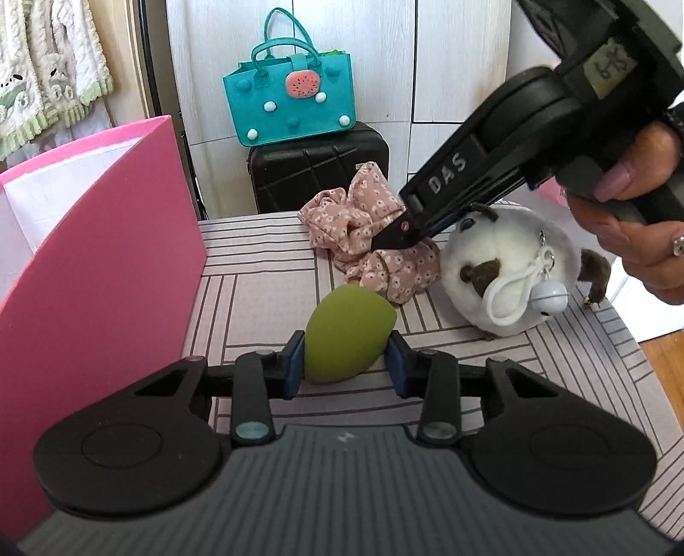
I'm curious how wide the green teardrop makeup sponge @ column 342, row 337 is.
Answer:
3.8 cm
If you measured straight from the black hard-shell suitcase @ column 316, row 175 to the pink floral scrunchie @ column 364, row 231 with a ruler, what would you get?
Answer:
59.8 cm
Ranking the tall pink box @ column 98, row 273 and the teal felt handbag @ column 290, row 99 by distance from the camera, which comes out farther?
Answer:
the teal felt handbag
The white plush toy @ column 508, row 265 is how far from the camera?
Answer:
13.8 cm
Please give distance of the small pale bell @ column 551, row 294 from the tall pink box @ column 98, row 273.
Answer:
19.1 cm
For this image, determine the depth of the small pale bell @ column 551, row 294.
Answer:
12.6 cm
